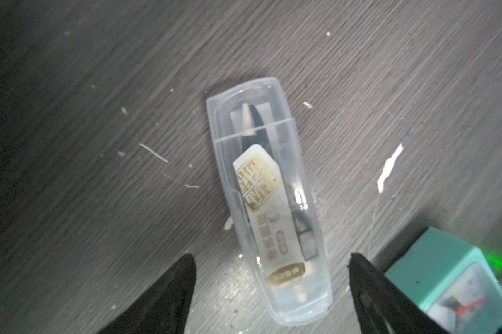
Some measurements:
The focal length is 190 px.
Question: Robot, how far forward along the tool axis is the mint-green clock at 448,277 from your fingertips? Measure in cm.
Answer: 0.8 cm along the approach axis.

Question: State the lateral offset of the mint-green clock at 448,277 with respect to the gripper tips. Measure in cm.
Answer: It comes to 10.8 cm to the right.

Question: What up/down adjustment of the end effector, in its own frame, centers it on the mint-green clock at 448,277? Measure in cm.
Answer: The gripper should go 2.0 cm down.

